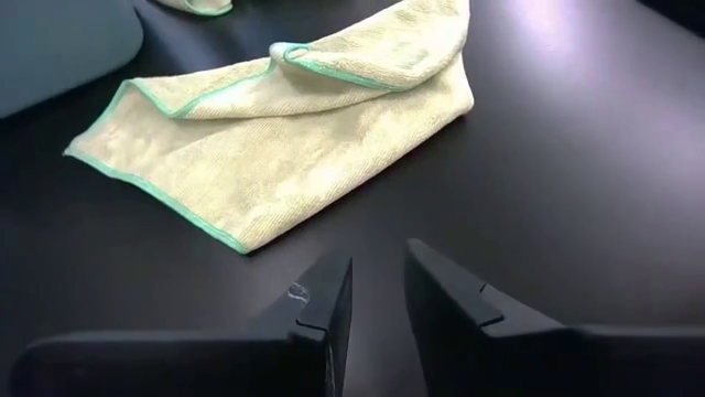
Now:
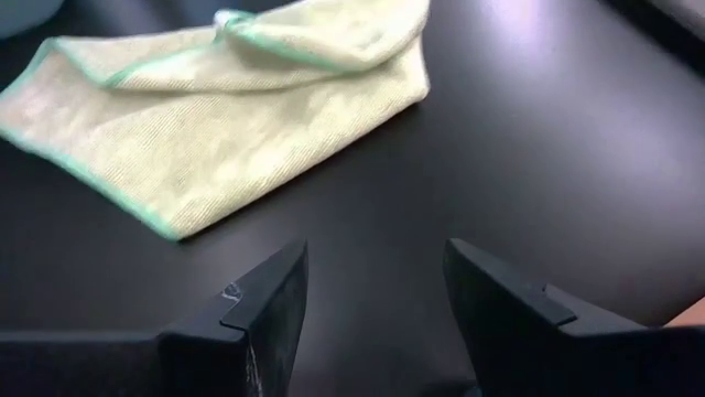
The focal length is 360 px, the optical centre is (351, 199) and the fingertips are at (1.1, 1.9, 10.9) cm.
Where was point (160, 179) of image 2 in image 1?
[226, 198]
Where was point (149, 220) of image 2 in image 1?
[219, 235]
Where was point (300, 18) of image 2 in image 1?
[348, 44]
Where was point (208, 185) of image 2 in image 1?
[271, 202]
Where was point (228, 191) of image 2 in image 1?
[290, 206]
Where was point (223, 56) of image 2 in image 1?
[277, 84]
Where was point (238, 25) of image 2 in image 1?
[293, 55]
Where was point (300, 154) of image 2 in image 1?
[355, 169]
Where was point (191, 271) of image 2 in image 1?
[259, 281]
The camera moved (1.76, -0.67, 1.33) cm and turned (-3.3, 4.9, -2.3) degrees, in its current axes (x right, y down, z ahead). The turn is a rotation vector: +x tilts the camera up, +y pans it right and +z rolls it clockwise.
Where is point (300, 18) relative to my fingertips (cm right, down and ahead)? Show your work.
In image 1: (348, 44)
Lens distortion: small
Corrected for the turn = (348, 44) rotated by (3.3, -4.9, 2.3) degrees = (323, 18)
Parallax in x = 323 - 300 = 23 px
Pixels from centre = 323 - 351 = -28 px
Depth = (focal length * move right - pixels from centre * move ahead) / parallax = (360 * 1.76 - (-28) * 1.33) / 23 = (633.6 - (-37.24)) / 23 = 670.84 / 23 = 29.2 cm
Right of the camera = (x - centre x) * depth / focal length = (300 - 351) * 29.2 / 360 = -4.1 cm
Down from the camera = (y - centre y) * depth / focal length = (18 - 199) * 29.2 / 360 = -14.7 cm
Offset = (right, down, depth) - fingertips = (-4.1, -14.7, 29.2) - (1.1, 1.9, 10.9) = (-5.2, -16.6, 18.3) cm
Would the fingertips close on that exact spot? no
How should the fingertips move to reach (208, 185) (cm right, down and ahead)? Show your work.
In image 1: (271, 202)
Lens distortion: small
Corrected for the turn = (271, 202) rotated by (3.3, -4.9, 2.3) degrees = (238, 177)
Parallax in x = 238 - 208 = 30 px
Pixels from centre = 238 - 351 = -113 px
Depth = (focal length * move right - pixels from centre * move ahead) / parallax = (360 * 1.76 - (-113) * 1.33) / 30 = (633.6 - (-150.29)) / 30 = 783.89 / 30 = 26.1 cm
Right of the camera = (x - centre x) * depth / focal length = (208 - 351) * 26.1 / 360 = -10.4 cm
Down from the camera = (y - centre y) * depth / focal length = (185 - 199) * 26.1 / 360 = -1.0 cm
Offset = (right, down, depth) - fingertips = (-10.4, -1.0, 26.1) - (1.1, 1.9, 10.9) = (-11.5, -2.9, 15.2) cm
Would the fingertips close on that exact spot? no
